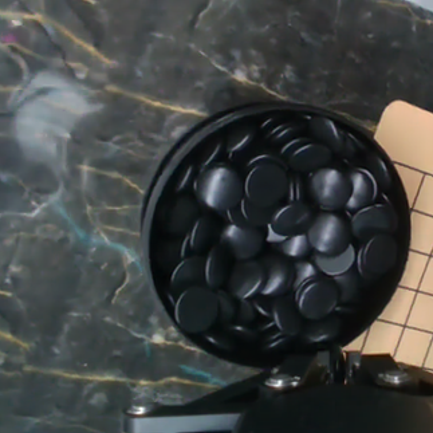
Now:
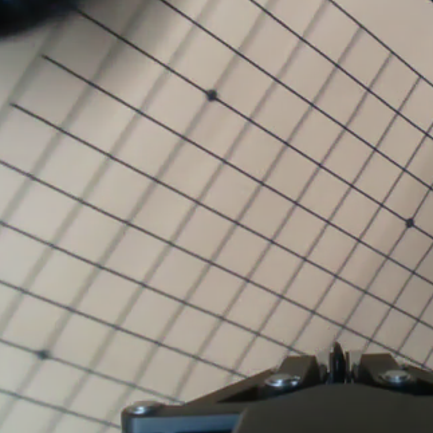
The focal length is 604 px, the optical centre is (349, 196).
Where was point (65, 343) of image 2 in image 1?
out of view
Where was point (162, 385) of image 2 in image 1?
out of view
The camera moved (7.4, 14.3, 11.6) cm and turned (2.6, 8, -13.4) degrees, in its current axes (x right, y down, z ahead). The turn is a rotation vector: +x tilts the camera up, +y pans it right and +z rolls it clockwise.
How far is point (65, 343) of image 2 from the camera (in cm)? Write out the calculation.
Same point in image 1: out of view, so can't triangulate
Estimated depth ≈ 28.1 cm
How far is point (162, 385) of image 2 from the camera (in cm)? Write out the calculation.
Same point in image 1: out of view, so can't triangulate
Estimated depth ≈ 30.6 cm
